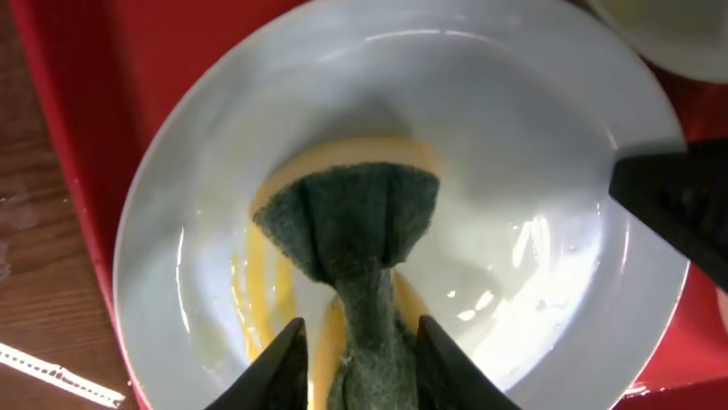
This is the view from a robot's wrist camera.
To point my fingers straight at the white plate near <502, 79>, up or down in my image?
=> up
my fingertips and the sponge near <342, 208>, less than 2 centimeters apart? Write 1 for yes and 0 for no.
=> 0
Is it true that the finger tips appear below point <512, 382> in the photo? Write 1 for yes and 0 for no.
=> 0
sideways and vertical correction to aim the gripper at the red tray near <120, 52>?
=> left by 6.8 centimeters / up by 6.6 centimeters
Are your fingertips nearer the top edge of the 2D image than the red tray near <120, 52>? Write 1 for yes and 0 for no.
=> 0
